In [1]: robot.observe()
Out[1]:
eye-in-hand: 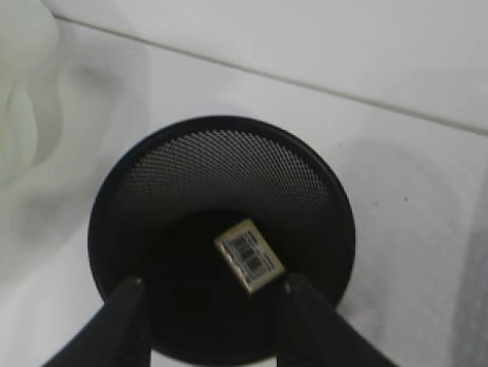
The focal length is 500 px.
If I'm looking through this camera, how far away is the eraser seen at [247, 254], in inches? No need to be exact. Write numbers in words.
Ten inches
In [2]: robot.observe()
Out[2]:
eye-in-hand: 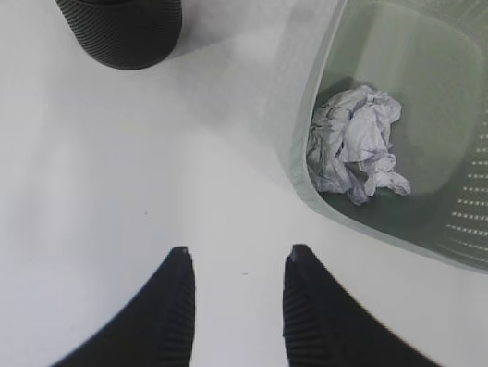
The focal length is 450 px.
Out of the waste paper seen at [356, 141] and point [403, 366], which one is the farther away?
The waste paper seen at [356, 141]
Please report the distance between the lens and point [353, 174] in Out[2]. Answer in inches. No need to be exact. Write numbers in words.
Twelve inches
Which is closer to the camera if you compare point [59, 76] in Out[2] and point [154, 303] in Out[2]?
Point [154, 303] in Out[2]
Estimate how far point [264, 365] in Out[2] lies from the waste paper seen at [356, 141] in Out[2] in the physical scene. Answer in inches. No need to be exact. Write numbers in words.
Six inches
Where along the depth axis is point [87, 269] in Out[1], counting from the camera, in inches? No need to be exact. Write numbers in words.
Ten inches
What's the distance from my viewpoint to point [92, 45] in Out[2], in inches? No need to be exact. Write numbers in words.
Twelve inches
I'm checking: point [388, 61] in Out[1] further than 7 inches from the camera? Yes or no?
Yes
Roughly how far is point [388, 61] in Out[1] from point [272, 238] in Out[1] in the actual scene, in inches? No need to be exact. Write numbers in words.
Five inches
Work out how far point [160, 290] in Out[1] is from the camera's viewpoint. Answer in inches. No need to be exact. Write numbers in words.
Ten inches
